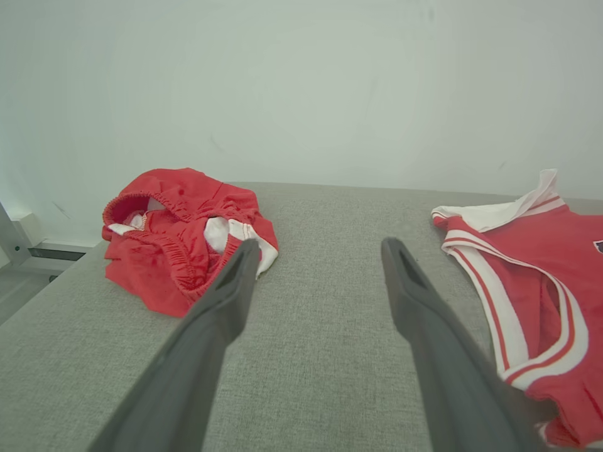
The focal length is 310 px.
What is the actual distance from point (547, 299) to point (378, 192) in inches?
10.29

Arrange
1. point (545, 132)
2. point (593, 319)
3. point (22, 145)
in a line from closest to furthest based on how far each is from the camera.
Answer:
1. point (593, 319)
2. point (545, 132)
3. point (22, 145)

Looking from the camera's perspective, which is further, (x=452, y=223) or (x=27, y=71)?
(x=27, y=71)

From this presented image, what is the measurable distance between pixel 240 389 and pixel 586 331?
0.239 m

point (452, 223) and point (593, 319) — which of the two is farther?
point (452, 223)

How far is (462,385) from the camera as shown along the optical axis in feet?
0.199

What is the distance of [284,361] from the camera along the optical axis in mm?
209

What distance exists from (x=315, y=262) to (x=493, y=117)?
0.480 meters

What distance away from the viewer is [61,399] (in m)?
0.197

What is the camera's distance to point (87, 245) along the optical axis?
0.828 m

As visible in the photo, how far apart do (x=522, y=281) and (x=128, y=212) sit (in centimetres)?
37.7

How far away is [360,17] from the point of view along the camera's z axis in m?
0.511

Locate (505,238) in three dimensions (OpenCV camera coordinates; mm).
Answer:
(204, 13, 292)

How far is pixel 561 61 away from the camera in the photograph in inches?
19.08

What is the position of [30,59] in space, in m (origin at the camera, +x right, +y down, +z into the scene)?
(-0.559, -0.343, 0.632)

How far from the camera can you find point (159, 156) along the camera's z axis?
68.7 cm

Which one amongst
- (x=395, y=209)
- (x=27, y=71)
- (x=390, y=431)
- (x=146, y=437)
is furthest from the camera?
(x=27, y=71)

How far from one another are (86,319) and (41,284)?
2.474 ft

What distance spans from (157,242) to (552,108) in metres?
0.665

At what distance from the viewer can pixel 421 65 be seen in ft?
1.728

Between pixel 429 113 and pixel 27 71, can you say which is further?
pixel 27 71

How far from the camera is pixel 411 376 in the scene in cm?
19.3

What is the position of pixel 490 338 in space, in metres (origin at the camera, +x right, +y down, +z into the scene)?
(0.139, 0.083, 0.211)
